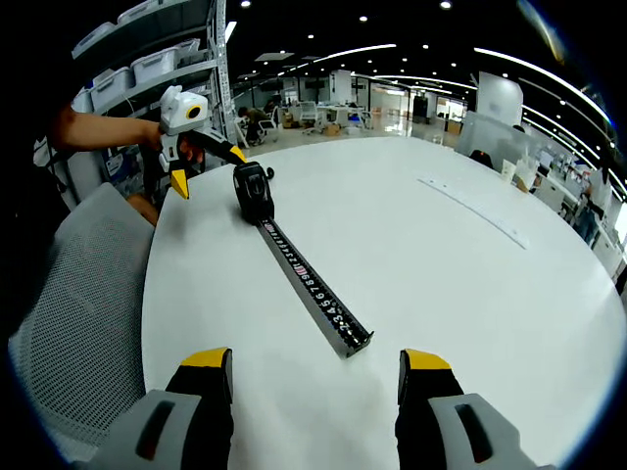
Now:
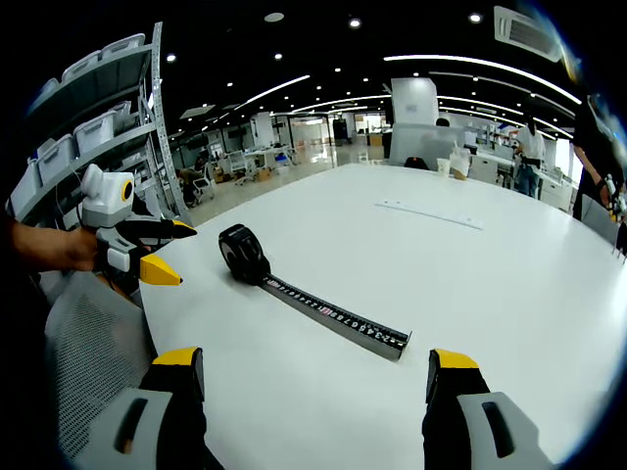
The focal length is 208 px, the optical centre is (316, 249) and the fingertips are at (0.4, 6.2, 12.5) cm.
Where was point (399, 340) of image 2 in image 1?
[357, 336]
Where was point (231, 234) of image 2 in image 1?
[241, 169]
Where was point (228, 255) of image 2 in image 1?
[237, 189]
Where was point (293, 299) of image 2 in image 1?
[278, 247]
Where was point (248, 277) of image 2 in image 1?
[247, 214]
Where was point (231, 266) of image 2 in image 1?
[239, 201]
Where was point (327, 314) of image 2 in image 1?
[299, 274]
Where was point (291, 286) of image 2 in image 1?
[283, 234]
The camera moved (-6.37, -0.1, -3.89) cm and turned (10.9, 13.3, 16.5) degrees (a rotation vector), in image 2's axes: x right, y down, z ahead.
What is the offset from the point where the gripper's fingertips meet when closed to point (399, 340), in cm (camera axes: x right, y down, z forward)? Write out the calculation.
Same point in image 1: (357, 336)
Lens distortion: too large to triangulate
Depth by eye: about 18.3 cm
Right of the camera: about 8.4 cm
Down from the camera: about 9.1 cm
Offset = (right, down, depth) - fingertips = (8.4, 9.1, 18.3) - (0.4, 6.2, 12.5) = (8.0, 2.9, 5.8) cm
Would closing now pinch that exact spot? no
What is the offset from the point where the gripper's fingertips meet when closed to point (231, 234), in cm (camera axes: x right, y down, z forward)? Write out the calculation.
Same point in image 1: (241, 169)
Lens distortion: too large to triangulate
Depth by eye: about 29.3 cm
Right of the camera: about -12.7 cm
Down from the camera: about -2.3 cm
Offset = (right, down, depth) - fingertips = (-12.7, -2.3, 29.3) - (0.4, 6.2, 12.5) = (-13.1, -8.5, 16.8) cm
Would closing now pinch that exact spot? no
